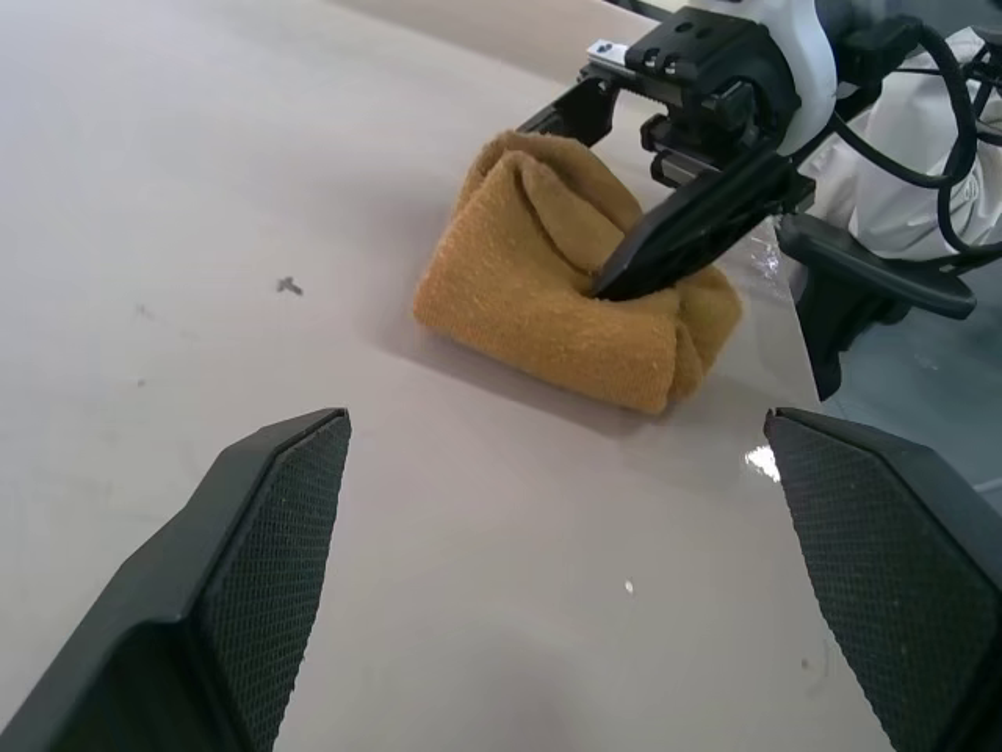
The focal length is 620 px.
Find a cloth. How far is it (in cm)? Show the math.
Pixel: (544, 212)
Endpoints: (454, 213), (727, 335)
Apparent size = √((727 − 454)² + (335 − 213)²) = 299 px
Actual size ≈ 9.4 cm
Depth = focal length × actual size ÷ apparent size = 620 × 9.4 ÷ 299 = 19.5 cm
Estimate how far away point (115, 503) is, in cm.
12.0
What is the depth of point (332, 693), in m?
0.10
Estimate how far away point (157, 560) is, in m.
0.06
